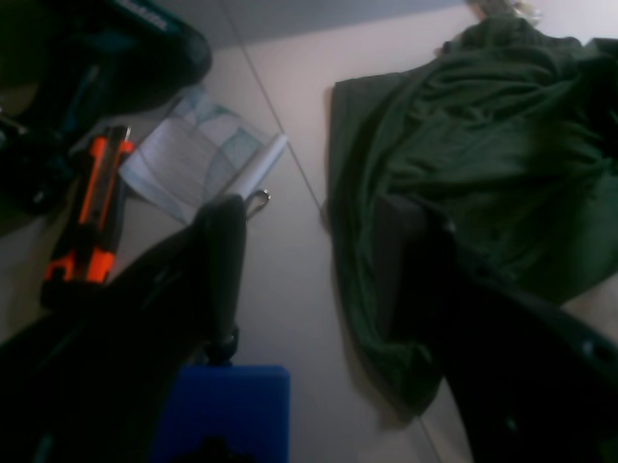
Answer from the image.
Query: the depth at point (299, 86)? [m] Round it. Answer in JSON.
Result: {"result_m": 0.38}
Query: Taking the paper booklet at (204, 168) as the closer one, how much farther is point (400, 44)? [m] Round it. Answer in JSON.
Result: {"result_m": 0.10}
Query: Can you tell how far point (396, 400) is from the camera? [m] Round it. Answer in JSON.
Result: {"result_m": 0.30}
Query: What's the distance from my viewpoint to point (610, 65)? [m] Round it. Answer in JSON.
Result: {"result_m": 0.45}
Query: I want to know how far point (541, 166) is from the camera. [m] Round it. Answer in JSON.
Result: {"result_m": 0.40}
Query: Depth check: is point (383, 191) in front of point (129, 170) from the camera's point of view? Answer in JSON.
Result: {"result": false}
